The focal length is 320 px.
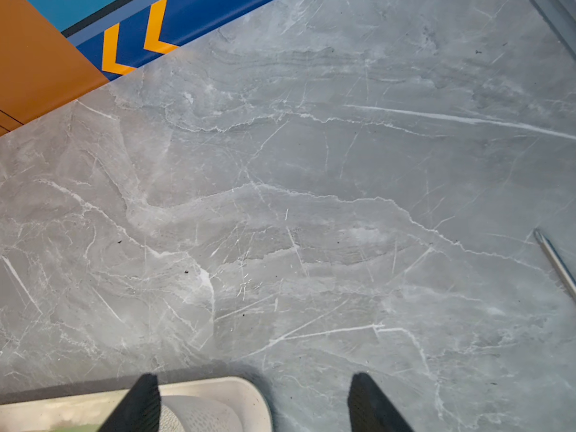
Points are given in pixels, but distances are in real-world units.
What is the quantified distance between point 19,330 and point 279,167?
14.83 inches

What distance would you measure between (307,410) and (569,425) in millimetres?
172

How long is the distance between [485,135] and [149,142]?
0.381 metres

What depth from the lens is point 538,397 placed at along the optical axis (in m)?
0.237

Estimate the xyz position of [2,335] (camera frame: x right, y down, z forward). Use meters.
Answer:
(-0.367, 0.144, 0.384)

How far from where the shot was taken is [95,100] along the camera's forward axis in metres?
0.480

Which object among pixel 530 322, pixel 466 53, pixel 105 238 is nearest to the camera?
pixel 530 322

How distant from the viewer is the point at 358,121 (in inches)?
13.39

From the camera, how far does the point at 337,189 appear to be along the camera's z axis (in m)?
0.323

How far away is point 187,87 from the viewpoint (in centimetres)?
43.0

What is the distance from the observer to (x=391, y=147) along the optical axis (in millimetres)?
322

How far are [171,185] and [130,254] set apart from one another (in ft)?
0.296

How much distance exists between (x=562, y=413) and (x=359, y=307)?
0.454 ft

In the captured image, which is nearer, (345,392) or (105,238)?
(345,392)

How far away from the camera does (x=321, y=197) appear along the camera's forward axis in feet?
1.067

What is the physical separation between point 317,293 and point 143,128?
0.317 meters

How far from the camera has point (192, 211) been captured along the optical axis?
363 millimetres

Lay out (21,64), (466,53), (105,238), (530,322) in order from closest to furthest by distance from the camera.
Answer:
(530,322) < (466,53) < (105,238) < (21,64)

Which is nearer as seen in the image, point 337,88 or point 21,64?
point 337,88

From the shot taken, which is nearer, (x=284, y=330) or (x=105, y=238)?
(x=284, y=330)

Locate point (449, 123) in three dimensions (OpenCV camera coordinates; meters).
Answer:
(0.149, -0.081, 0.313)

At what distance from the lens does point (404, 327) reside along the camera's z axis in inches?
10.63

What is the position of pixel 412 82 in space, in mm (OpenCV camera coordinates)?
(124, -127, 337)
